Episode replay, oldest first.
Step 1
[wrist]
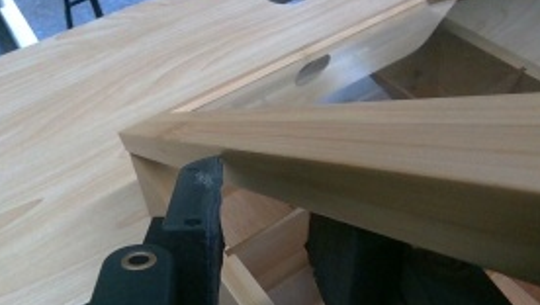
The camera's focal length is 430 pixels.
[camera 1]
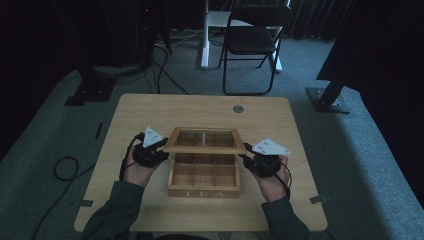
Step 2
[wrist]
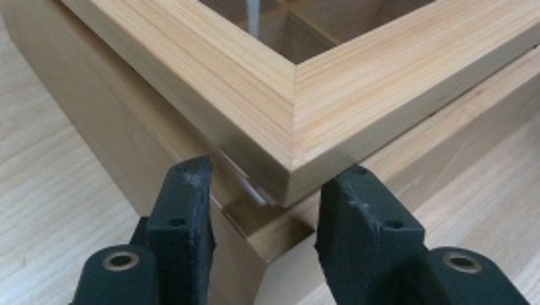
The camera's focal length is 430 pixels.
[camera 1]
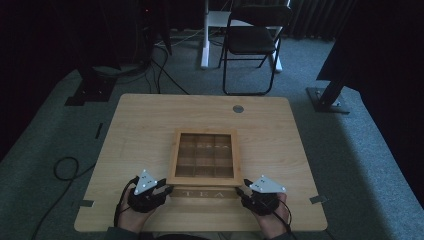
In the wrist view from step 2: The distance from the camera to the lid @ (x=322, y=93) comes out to 0.093 meters.
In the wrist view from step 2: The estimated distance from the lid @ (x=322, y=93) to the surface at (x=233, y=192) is 0.030 meters.
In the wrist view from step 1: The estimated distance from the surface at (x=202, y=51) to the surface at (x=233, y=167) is 0.302 meters.
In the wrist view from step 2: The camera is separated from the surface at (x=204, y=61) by 0.095 meters.
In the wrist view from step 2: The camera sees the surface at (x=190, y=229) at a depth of 0.071 meters.
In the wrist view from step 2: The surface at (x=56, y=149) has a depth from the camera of 0.202 meters.
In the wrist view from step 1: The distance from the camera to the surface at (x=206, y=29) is 0.427 meters.
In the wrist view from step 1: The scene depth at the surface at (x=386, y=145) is 0.079 meters.
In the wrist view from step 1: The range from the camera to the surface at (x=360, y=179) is 0.076 meters.
